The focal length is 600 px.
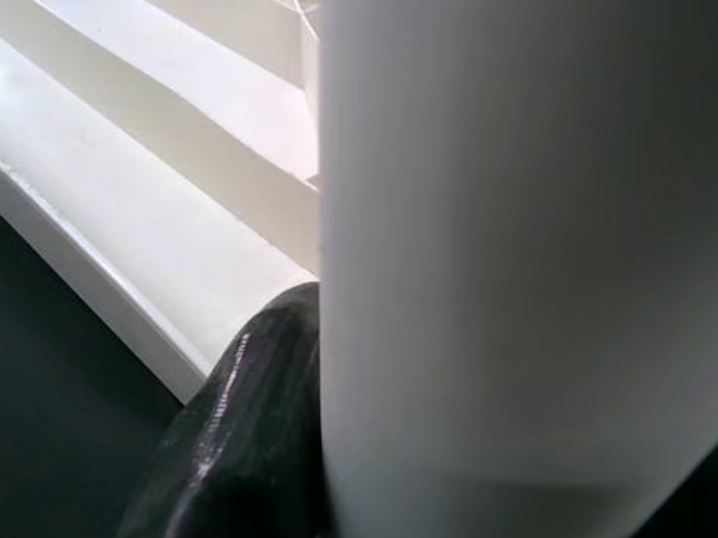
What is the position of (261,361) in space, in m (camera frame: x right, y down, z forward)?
(-0.010, 0.010, 0.065)

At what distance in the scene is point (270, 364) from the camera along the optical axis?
0.065m

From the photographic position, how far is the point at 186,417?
0.208ft

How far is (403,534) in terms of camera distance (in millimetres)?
62

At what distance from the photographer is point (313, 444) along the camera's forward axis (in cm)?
6.3

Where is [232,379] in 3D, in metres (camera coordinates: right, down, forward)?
(-0.013, 0.012, 0.064)

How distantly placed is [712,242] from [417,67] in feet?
0.097

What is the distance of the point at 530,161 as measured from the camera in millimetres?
47

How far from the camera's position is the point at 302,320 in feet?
0.231

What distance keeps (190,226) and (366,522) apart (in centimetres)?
10.6

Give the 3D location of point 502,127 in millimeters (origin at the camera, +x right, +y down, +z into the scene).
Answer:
(11, -11, 47)

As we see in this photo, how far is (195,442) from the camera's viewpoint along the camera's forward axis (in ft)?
0.197

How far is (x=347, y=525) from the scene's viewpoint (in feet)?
0.215

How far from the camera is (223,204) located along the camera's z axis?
16.1 centimetres
